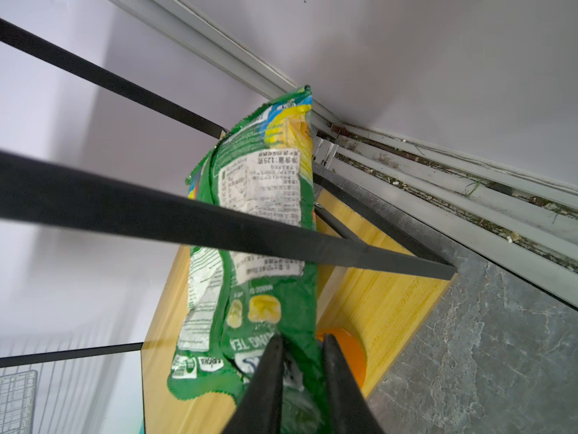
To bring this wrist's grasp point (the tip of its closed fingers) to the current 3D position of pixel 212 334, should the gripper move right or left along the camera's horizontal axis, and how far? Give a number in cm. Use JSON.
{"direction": "left", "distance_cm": 4.3}

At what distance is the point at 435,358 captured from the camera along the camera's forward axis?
0.22 meters

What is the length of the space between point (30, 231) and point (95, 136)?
13.5cm

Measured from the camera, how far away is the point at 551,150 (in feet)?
0.60

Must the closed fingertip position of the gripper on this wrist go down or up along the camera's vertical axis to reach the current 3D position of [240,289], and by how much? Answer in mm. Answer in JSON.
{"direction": "up", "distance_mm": 19}

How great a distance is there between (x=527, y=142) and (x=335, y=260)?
21.2 centimetres

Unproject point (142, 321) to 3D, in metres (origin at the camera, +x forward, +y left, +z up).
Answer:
(0.442, 0.252, -0.169)

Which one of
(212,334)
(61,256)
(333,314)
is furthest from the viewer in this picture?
(61,256)

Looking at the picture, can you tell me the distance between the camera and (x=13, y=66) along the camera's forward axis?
24.6 centimetres

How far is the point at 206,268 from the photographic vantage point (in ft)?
0.53

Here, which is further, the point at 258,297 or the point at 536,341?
the point at 536,341

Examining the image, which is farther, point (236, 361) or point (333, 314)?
point (333, 314)

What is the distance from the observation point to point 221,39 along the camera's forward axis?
0.29m

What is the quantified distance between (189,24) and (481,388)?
43.2 cm

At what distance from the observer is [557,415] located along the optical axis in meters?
0.16

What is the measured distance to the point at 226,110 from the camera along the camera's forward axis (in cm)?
35.2

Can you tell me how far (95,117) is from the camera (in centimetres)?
29.1

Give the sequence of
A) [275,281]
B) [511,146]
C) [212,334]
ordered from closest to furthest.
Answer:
[275,281], [212,334], [511,146]

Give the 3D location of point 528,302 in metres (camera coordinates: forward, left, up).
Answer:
(0.181, -0.187, -0.062)

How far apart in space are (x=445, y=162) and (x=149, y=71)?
1.206 ft

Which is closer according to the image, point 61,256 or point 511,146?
point 511,146

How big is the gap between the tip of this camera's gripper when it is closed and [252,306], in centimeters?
2.3

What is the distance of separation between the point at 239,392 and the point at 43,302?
1.286 ft

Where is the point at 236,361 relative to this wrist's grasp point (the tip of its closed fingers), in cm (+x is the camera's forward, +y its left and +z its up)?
(0.8, 2.6, -0.9)

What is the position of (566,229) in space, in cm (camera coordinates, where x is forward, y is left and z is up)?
(19.3, -23.4, -1.0)

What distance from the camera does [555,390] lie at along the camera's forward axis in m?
0.17

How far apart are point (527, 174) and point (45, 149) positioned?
0.51m
